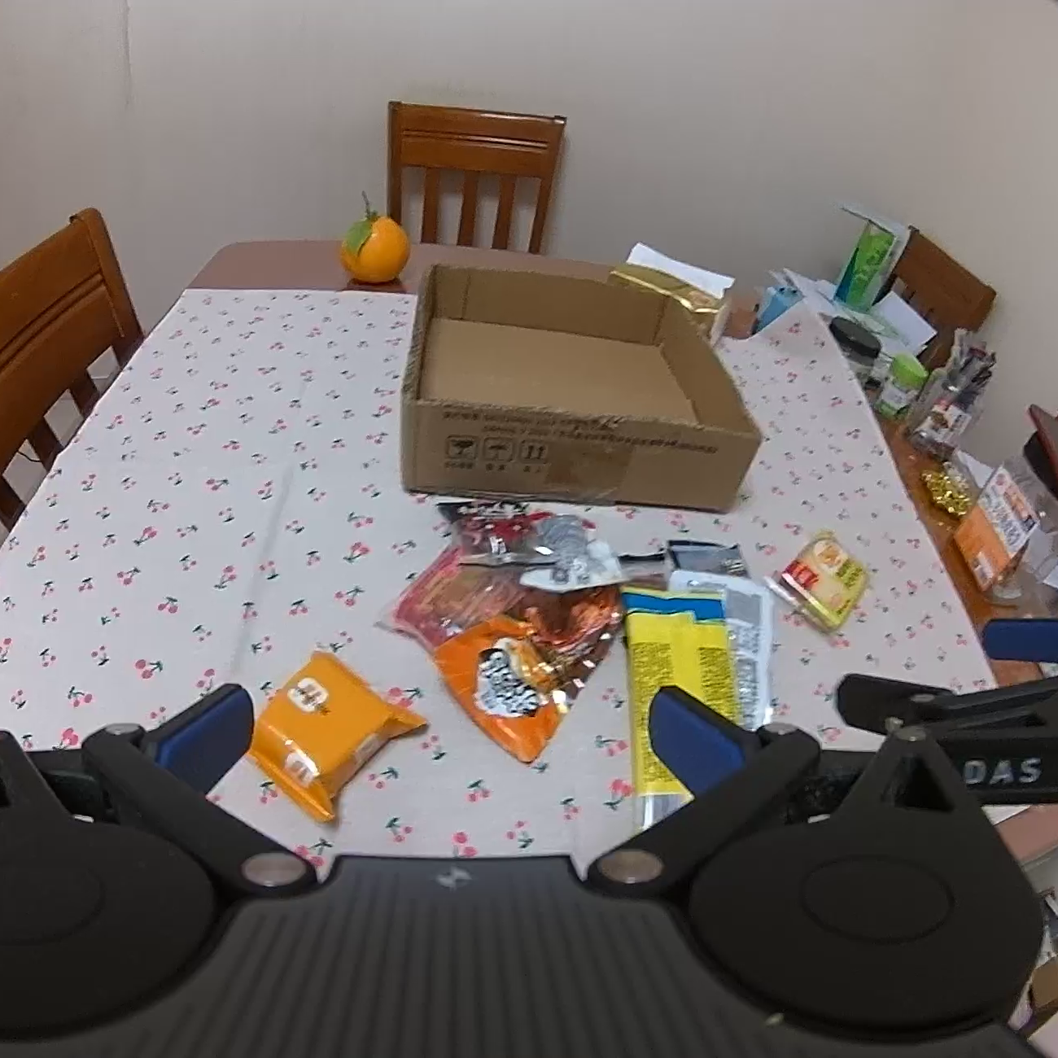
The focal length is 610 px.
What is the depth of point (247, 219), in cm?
129.8
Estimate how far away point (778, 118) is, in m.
1.030
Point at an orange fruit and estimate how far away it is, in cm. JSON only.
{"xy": [375, 247], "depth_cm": 61.7}
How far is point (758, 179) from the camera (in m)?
1.164
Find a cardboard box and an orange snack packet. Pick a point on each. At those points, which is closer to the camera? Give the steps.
Cardboard box: at (542, 387), depth ≈ 50.8 cm
Orange snack packet: at (316, 732), depth ≈ 27.4 cm
Compare the depths: 27.4 < 50.8
Closer to the camera: orange snack packet
